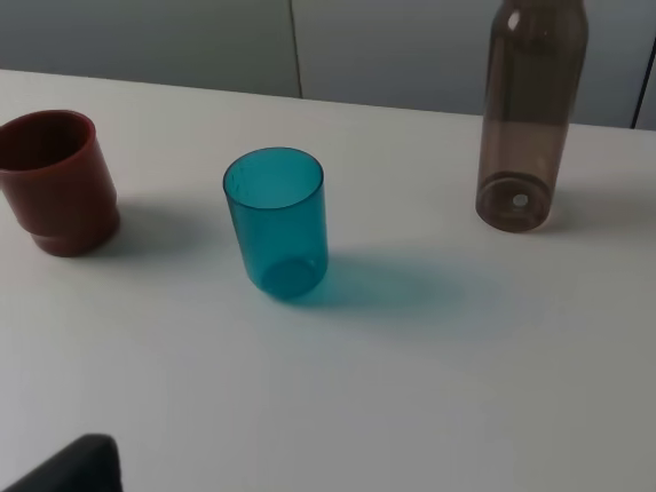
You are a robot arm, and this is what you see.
For the cup, the width is 0.07 m.
The longest visible dimension of the cup is 0.11 m.
Measured in 3D, the distance from the cup near (279, 223) to the bottle near (529, 113) is 0.20 m.
